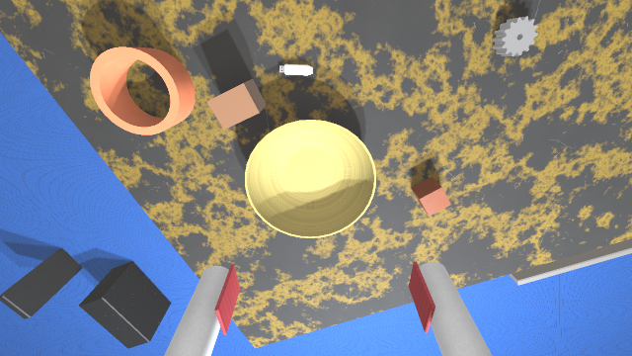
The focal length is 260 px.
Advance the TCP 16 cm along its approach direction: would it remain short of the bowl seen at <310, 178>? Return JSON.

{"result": true}

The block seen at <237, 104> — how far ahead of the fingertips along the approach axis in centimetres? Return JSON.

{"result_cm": 22.7}

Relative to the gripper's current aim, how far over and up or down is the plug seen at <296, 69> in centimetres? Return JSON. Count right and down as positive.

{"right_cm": -2.9, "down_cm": -4.5}

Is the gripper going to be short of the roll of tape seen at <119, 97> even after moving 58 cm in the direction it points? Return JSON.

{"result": false}

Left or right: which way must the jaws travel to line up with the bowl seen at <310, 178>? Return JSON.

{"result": "left"}

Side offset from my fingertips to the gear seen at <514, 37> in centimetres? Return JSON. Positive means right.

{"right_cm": 23.0}

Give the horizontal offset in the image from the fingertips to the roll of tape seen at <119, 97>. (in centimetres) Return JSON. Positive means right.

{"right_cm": -24.7}

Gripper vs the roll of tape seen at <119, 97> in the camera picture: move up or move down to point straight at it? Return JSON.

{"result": "up"}

